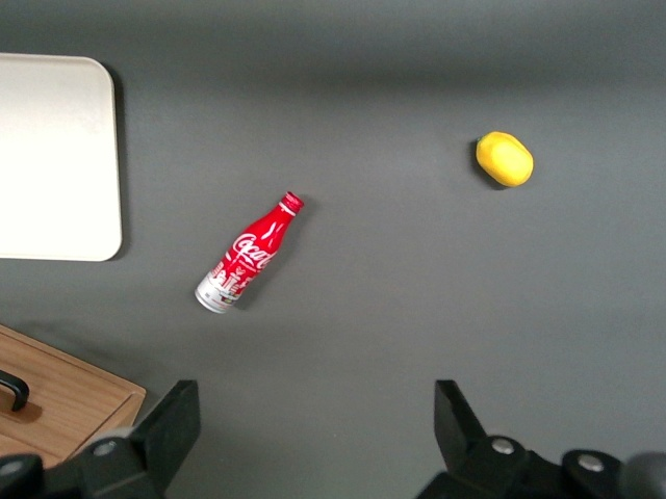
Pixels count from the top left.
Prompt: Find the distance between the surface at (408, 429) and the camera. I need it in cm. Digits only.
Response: 62.2

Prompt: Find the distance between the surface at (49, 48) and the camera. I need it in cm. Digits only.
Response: 51.8

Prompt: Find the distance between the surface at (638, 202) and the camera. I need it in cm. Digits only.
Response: 57.0

